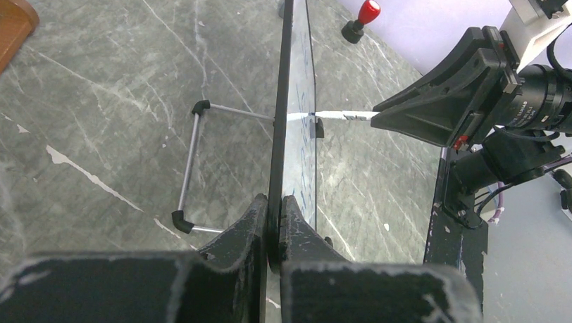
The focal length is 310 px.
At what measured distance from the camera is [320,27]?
1.877 ft

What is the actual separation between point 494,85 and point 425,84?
0.060 m

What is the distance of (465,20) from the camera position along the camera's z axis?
0.629 metres

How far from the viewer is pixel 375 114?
32.0 cm

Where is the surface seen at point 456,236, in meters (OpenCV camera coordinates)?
(0.272, 0.120, 0.475)

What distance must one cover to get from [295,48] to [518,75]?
20.0 cm

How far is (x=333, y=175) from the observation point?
0.416m

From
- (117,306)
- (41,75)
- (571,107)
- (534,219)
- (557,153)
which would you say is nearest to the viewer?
(117,306)

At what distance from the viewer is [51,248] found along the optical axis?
0.239m

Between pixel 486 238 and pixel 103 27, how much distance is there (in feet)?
2.108

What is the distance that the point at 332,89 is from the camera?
1.643 ft

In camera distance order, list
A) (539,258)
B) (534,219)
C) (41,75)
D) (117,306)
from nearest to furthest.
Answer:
(117,306), (41,75), (539,258), (534,219)

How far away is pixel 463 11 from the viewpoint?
2.037ft

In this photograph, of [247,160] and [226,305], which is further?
[247,160]

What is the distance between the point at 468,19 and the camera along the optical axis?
0.626 meters

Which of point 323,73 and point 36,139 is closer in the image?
point 36,139

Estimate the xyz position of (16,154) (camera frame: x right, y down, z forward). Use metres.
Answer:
(-0.228, -0.006, 0.257)

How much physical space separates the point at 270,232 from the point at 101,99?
0.945ft

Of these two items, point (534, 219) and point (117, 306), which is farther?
point (534, 219)

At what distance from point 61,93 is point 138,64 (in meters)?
0.087

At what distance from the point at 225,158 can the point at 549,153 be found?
0.441 metres

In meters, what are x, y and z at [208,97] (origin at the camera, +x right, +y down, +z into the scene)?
(-0.095, -0.079, 0.378)

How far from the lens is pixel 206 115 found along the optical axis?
36.5cm
